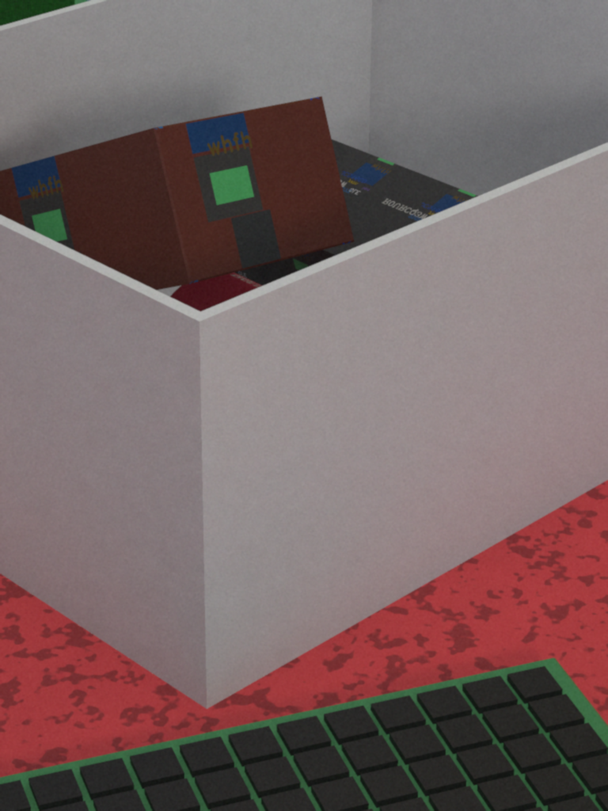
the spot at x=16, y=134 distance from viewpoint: 104.8 cm
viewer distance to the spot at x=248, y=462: 79.8 cm
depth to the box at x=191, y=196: 88.2 cm
